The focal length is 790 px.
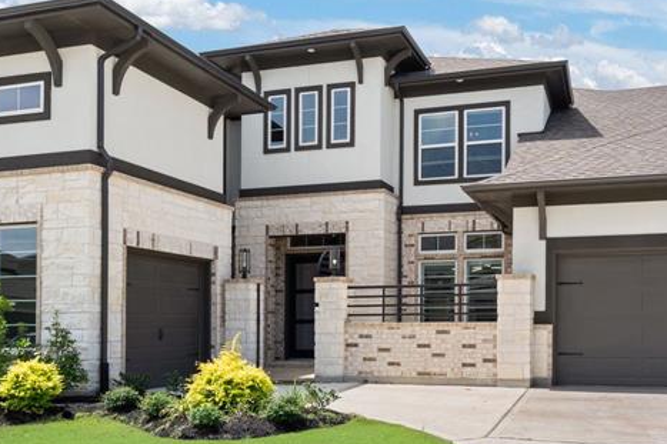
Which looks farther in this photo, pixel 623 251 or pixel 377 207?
pixel 377 207

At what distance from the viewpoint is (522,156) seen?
15.3 m

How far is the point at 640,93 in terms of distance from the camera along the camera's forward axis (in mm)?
19525

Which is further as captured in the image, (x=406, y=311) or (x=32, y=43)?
(x=406, y=311)

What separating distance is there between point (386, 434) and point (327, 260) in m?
9.41

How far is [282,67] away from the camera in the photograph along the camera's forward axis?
18.5 m

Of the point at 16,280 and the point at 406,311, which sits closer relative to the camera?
the point at 16,280

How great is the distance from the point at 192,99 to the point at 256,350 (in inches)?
199

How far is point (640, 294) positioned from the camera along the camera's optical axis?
13.5 metres

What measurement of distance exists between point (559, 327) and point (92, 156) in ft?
27.4

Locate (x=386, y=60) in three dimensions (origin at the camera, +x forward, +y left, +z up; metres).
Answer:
(17.57, -1.18, 3.54)

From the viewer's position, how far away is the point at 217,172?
16437 millimetres

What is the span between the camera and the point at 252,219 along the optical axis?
60.7 feet

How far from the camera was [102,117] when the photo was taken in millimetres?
12709

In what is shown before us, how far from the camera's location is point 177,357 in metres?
14.7

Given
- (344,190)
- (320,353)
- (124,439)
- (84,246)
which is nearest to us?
(124,439)

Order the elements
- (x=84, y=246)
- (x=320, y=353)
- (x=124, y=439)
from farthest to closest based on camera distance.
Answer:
(x=320, y=353) > (x=84, y=246) > (x=124, y=439)

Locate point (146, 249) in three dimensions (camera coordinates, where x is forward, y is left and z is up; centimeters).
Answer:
(1368, 317, -47)

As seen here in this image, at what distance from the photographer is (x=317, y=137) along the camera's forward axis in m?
18.1

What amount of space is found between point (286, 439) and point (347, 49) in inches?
428

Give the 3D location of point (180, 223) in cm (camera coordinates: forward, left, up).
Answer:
(1481, 280, -4)

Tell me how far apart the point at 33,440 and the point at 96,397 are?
9.78ft

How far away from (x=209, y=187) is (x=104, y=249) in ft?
12.5
